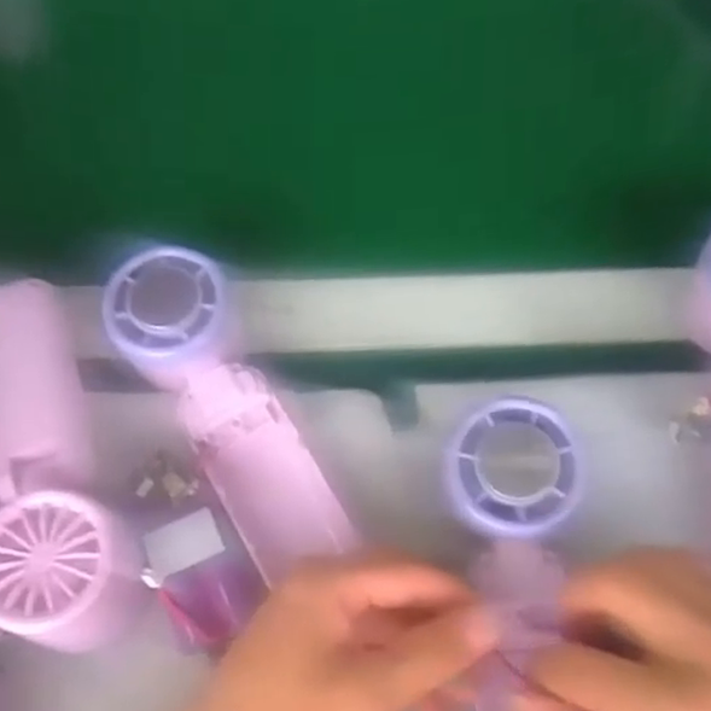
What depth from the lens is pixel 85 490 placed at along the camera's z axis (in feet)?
1.12

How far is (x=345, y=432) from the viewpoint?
0.38 m

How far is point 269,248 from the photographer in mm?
662

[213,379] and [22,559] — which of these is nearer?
[22,559]

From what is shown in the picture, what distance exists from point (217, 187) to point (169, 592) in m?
0.40

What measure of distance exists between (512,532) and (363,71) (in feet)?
1.41

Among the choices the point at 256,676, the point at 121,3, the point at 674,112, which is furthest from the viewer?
the point at 121,3

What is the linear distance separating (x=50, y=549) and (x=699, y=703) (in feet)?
0.77

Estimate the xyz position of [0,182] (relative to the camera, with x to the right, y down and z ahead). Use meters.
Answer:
(-0.258, -0.125, 0.599)

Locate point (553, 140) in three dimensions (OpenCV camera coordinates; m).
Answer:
(0.141, -0.152, 0.572)

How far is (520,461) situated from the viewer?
314mm

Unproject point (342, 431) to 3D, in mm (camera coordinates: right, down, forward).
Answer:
(-6, 36, 377)

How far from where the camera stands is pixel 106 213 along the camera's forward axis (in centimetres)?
63.6

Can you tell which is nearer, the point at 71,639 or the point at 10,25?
the point at 71,639

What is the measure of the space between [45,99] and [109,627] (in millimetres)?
414

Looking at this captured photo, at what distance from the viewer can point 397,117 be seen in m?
0.63

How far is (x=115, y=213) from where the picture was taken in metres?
0.64

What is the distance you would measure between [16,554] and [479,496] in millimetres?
177

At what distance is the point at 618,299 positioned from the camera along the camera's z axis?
15.56 inches

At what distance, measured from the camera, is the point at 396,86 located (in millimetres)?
622

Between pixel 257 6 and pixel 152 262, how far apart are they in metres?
0.33

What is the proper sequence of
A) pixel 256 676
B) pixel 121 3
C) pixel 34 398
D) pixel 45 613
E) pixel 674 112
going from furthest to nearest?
pixel 121 3, pixel 674 112, pixel 34 398, pixel 45 613, pixel 256 676
